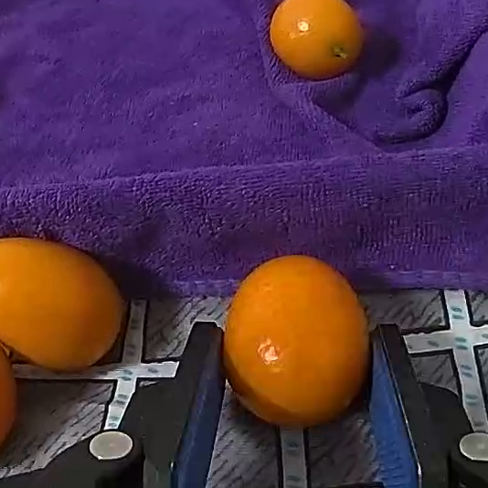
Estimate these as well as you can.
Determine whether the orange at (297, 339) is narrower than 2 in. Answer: yes
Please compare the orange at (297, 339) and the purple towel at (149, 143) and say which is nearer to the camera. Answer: orange
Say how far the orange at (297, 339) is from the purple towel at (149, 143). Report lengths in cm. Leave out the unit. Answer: 10.6
